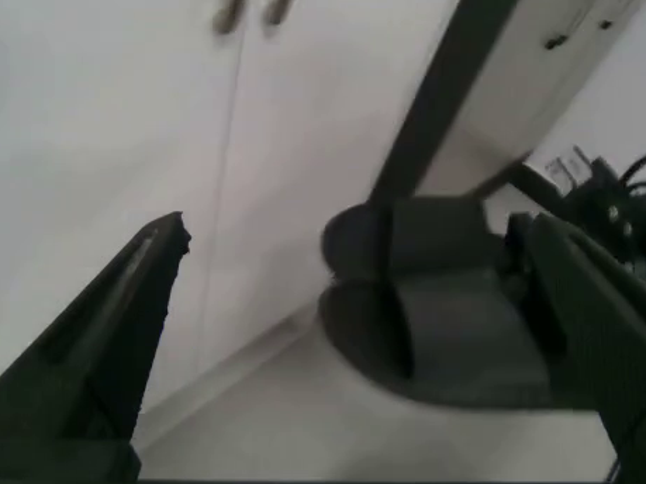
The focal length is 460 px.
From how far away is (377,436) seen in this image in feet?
2.339

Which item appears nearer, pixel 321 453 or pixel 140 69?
pixel 140 69

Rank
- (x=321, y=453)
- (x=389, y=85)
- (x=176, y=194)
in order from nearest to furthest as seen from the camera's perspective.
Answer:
(x=176, y=194) < (x=389, y=85) < (x=321, y=453)

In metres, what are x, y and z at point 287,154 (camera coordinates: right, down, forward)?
(-0.023, -0.055, 0.286)

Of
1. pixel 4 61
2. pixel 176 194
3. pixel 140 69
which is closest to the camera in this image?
pixel 4 61

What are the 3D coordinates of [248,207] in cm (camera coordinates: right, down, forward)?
(-4.6, -2.1, 27.8)

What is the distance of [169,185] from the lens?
8.49 inches

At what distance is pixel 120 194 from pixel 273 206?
121 mm

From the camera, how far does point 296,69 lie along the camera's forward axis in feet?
0.824

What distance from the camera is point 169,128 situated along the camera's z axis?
198 millimetres

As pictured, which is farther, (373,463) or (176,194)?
(373,463)

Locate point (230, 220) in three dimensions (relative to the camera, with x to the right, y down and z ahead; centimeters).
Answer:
(-5.6, -1.3, 27.0)

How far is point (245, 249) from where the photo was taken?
0.302 m

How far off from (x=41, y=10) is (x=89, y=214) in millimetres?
78

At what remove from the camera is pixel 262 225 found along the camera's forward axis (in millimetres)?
304

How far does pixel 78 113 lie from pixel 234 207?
0.115m

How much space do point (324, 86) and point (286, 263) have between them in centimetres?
14.7

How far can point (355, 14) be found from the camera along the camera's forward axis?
0.898 ft

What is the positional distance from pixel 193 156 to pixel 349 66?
13.2 centimetres

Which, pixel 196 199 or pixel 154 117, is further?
pixel 196 199

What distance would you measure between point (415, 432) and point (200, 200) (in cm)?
63.0

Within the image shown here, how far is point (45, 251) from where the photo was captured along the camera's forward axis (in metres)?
0.178

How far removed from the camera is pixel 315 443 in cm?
68.3
